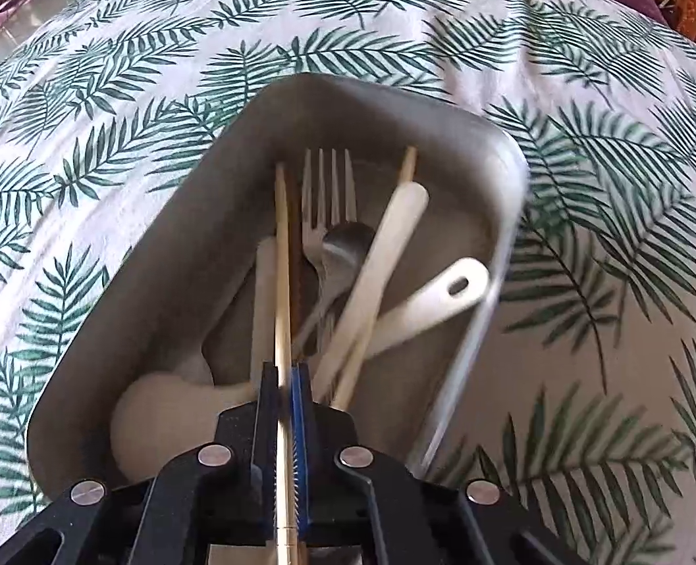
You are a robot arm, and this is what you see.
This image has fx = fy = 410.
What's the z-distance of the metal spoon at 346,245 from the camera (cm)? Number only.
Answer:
18.1
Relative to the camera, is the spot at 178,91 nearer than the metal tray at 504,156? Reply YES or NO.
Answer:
NO
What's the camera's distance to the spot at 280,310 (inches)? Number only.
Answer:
5.9
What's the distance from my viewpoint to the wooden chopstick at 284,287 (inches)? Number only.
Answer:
6.1
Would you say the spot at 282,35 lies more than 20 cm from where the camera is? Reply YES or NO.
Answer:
YES
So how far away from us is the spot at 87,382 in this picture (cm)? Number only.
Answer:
12.3
